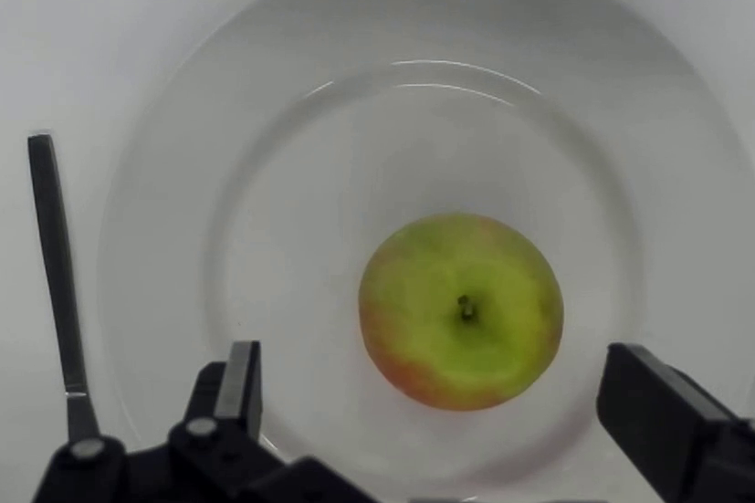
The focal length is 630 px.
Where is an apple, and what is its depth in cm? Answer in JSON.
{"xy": [462, 313], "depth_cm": 19.3}
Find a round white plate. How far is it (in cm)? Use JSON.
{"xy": [421, 88], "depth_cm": 25.2}
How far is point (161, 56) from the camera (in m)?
0.268
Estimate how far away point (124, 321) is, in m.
0.253
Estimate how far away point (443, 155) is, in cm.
25.4
